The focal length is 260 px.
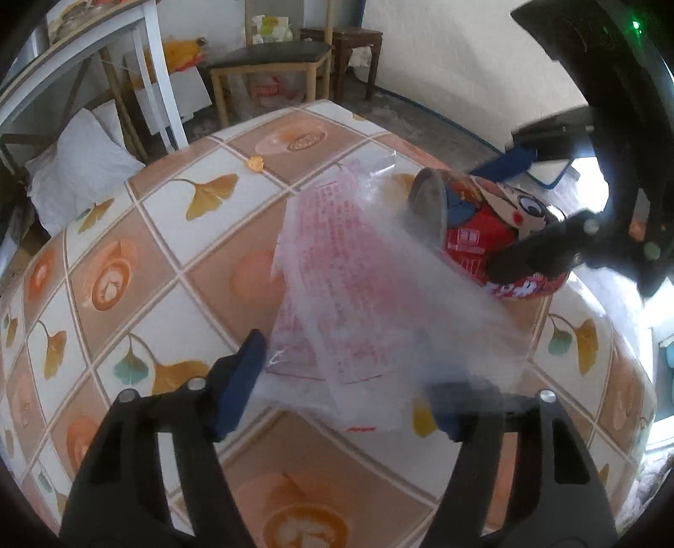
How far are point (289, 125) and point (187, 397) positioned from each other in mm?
243

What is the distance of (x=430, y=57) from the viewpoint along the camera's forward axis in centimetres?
98.6

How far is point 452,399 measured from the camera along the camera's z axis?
0.233ft

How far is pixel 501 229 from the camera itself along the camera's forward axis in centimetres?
9.3

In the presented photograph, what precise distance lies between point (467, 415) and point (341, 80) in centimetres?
131.9

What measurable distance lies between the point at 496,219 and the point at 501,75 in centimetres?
136.8

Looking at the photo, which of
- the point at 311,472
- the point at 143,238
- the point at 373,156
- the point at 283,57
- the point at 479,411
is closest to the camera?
the point at 479,411

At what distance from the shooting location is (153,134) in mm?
971

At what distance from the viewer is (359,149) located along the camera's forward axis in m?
0.208

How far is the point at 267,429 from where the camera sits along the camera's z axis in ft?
0.333

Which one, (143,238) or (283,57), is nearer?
(143,238)

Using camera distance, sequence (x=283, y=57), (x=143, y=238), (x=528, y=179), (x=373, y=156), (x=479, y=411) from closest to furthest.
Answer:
1. (x=479, y=411)
2. (x=143, y=238)
3. (x=373, y=156)
4. (x=283, y=57)
5. (x=528, y=179)

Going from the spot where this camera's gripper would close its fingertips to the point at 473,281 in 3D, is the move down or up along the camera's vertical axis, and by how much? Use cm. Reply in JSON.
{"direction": "up", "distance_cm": 2.9}

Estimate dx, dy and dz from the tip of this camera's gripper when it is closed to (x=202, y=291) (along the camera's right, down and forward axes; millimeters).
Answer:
(-79, -21, 5)

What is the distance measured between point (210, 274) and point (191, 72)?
1452mm

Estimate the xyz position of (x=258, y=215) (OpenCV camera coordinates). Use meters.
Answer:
(-0.053, -0.035, 0.165)

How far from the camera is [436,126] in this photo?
115.6cm

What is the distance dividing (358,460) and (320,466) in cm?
1.8

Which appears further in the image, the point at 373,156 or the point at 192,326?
the point at 373,156

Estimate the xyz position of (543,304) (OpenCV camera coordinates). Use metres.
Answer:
(0.146, 0.026, 0.140)

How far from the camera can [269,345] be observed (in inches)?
4.82

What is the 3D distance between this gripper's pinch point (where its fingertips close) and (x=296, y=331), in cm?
2.1

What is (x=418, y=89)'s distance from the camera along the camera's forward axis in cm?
117.9

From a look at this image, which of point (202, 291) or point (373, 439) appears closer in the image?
point (373, 439)

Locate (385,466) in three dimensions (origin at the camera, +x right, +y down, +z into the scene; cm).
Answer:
(2.2, 9.4, 9.4)

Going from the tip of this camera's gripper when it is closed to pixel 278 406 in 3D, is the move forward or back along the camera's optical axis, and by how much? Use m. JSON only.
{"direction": "back", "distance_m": 0.022}

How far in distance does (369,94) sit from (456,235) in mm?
1503
